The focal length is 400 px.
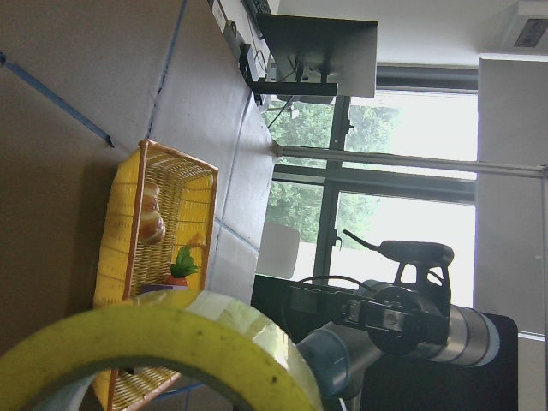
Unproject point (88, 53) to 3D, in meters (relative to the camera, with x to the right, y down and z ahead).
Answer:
(-0.268, -0.222, 0.572)

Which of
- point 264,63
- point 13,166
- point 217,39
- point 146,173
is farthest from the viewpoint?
point 264,63

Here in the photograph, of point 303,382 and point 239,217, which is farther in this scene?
point 239,217

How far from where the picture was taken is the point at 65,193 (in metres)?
0.560

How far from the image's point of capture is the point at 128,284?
1.832 ft

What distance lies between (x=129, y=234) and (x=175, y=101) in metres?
0.363

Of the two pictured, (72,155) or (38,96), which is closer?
(38,96)

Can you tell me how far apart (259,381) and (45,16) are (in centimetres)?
54.1

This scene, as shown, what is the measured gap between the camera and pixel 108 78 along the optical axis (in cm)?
61.9

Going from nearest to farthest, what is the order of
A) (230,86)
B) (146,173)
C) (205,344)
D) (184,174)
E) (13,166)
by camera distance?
(205,344), (13,166), (146,173), (184,174), (230,86)

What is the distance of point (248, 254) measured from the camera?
1.299 meters

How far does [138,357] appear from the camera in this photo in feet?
0.453

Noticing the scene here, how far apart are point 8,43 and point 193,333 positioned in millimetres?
468

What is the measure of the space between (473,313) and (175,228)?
564mm

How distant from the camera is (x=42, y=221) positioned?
52.8 centimetres

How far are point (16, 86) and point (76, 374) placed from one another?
44.7 cm

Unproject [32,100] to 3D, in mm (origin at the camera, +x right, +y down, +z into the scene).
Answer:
(-300, -133, 491)

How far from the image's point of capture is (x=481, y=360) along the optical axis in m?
0.495

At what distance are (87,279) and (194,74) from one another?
0.507m

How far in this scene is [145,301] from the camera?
0.482 ft

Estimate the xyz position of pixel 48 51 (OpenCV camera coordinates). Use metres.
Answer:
(-0.286, -0.198, 0.502)

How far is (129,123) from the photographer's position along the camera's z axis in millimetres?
680

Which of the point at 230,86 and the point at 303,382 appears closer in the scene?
the point at 303,382
